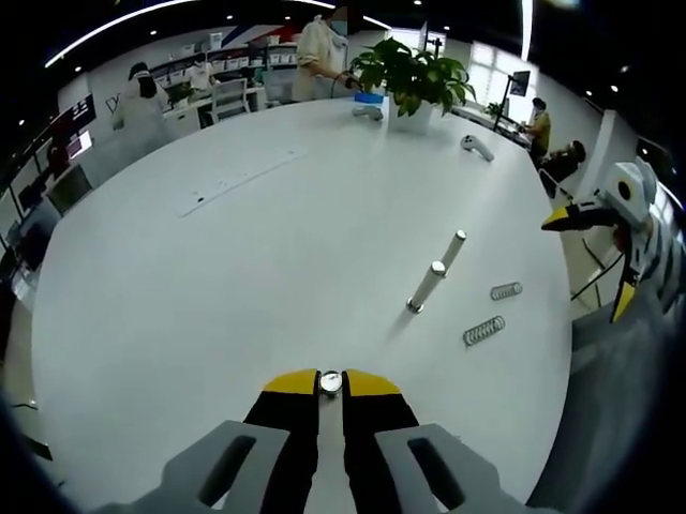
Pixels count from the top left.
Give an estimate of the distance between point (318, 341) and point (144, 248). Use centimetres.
28.6
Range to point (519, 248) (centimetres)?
27.7
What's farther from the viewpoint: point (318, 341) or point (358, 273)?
point (358, 273)
